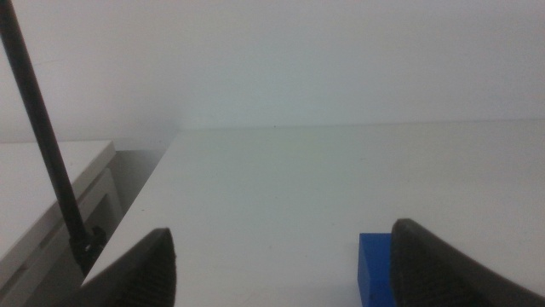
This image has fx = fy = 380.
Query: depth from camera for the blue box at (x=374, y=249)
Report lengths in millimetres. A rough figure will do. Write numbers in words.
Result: Two hundred eighty-four millimetres.
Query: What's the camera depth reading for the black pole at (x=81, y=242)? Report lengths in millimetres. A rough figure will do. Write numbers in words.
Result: Four hundred eighty-two millimetres.
